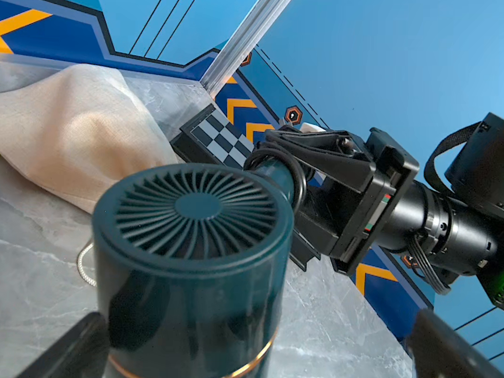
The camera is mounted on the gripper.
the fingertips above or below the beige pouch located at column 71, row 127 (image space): below
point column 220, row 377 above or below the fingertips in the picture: below
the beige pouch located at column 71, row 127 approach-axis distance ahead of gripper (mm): 232
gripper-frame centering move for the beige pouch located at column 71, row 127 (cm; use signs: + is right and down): (-19.2, 4.0)
